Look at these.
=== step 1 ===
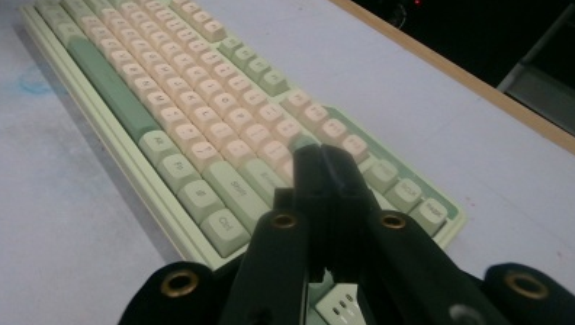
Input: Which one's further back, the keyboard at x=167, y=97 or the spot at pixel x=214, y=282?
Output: The keyboard at x=167, y=97 is further.
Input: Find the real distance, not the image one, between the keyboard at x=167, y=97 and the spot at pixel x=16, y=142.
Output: About 98 mm apart.
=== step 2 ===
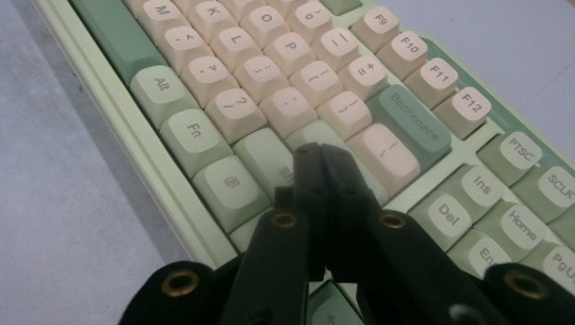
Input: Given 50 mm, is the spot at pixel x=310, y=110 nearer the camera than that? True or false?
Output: False.
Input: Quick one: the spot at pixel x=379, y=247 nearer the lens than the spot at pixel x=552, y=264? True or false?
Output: True.
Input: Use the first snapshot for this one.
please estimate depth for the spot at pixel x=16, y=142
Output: It's 205 mm away.
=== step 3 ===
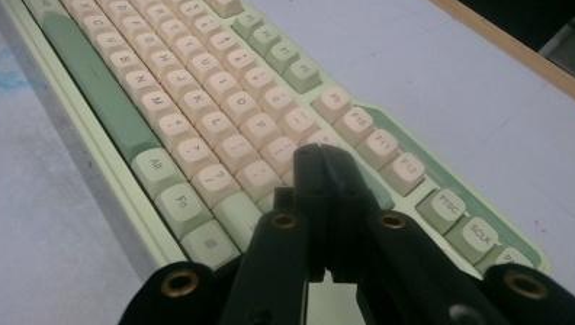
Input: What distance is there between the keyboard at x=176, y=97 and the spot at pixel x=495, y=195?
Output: 219 mm
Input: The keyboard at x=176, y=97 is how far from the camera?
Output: Somewhere near 177 mm.
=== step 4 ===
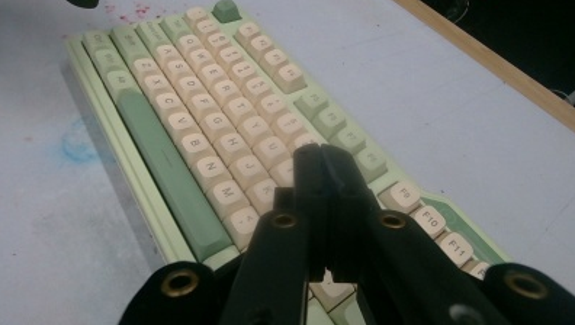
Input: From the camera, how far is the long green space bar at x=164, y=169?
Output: Depth: 170 mm.
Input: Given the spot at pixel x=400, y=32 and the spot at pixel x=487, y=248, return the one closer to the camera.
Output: Pretty sure it's the spot at pixel x=487, y=248.
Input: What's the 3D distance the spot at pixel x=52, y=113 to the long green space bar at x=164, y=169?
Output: It's about 107 mm.
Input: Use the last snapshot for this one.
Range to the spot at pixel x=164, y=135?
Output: It's 185 mm away.
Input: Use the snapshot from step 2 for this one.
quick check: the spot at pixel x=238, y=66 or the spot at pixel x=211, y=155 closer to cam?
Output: Closer: the spot at pixel x=211, y=155
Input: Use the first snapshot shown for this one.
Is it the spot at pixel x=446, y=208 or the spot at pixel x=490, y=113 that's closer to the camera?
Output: The spot at pixel x=446, y=208, I think.
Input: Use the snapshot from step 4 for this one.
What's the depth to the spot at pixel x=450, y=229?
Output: Looks like 175 mm.
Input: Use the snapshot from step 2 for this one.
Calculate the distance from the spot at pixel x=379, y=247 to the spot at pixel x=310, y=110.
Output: 70 mm or so.
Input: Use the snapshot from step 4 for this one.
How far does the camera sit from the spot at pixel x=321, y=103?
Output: Looks like 209 mm.
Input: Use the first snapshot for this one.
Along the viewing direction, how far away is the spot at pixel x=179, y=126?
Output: Somewhere near 203 mm.
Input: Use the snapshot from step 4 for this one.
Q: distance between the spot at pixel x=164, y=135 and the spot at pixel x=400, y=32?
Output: They're about 313 mm apart.
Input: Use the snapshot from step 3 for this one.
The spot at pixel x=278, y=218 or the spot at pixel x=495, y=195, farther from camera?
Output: The spot at pixel x=495, y=195 is further.
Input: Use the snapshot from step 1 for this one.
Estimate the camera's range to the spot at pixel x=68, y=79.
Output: Around 227 mm.
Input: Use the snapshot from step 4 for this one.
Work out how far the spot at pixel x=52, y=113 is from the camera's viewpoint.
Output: Estimated at 212 mm.
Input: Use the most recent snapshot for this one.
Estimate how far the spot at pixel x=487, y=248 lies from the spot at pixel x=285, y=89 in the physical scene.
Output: Around 159 mm.
